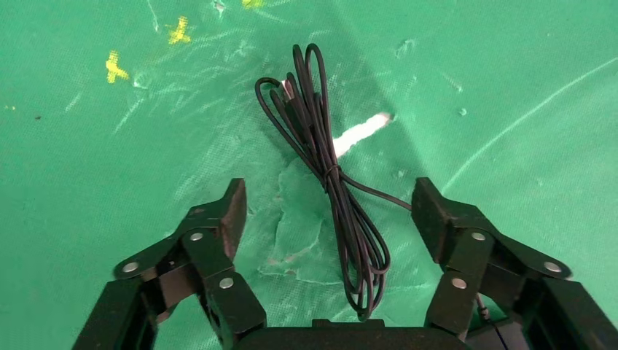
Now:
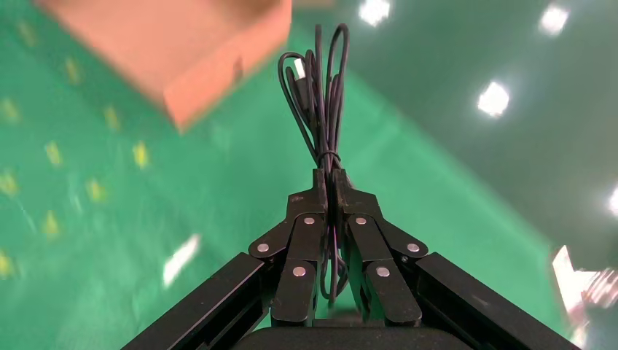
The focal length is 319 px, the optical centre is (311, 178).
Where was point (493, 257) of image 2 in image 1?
out of view
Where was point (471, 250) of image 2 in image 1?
out of view
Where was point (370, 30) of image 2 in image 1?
out of view
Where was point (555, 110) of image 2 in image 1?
out of view
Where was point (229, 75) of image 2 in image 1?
out of view
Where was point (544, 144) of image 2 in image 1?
out of view
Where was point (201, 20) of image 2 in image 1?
out of view
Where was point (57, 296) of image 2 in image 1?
[165, 113]
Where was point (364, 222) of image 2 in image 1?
on the gripper
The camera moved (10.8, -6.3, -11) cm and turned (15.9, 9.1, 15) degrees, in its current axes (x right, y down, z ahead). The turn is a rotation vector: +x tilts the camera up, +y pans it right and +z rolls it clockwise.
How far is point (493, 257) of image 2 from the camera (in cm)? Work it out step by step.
In image 1: out of view, so can't triangulate
Depth: about 33.6 cm
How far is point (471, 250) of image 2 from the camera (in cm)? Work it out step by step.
In image 1: out of view, so can't triangulate
Depth: about 33.4 cm
